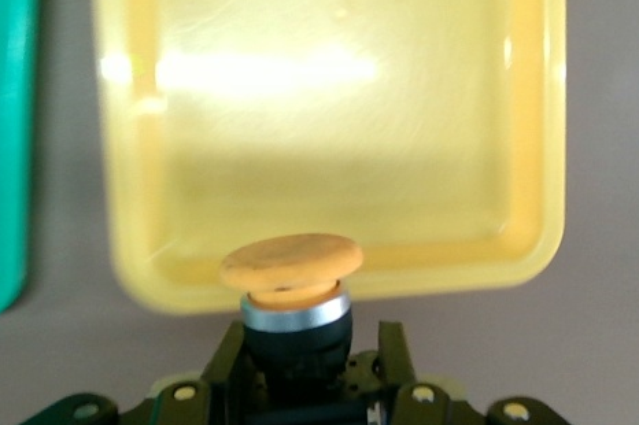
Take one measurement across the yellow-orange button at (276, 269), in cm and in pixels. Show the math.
Actual size ≈ 3.8 cm
Edges: (219, 273), (360, 264)
Apparent size = √((360 − 219)² + (273 − 264)²) = 141 px
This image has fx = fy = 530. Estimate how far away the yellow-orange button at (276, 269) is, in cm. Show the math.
Depth = focal length × actual size / apparent size = 530 × 3.8 / 141 = 14.3 cm
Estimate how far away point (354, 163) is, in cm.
33.2
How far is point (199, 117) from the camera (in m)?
0.316
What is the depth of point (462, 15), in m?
0.335
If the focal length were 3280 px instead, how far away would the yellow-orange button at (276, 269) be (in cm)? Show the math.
Depth = focal length × actual size / apparent size = 3280 × 3.8 / 141 = 88.4 cm
